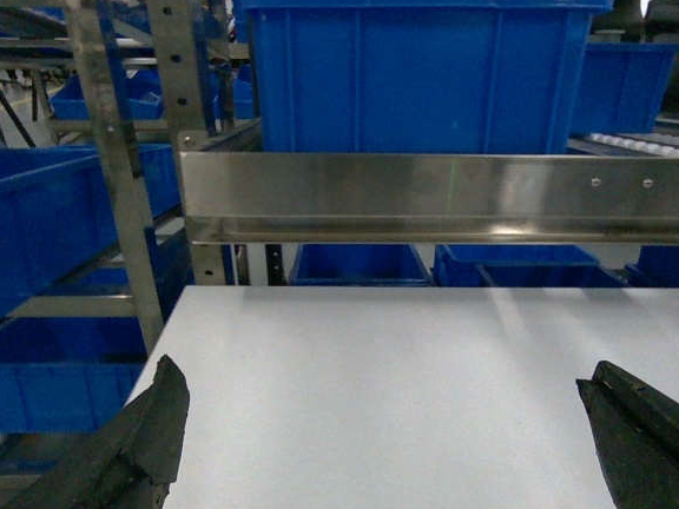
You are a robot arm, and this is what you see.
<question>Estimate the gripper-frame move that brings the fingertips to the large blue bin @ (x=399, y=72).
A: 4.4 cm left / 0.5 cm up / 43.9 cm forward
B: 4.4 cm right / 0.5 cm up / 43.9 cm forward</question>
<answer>B</answer>
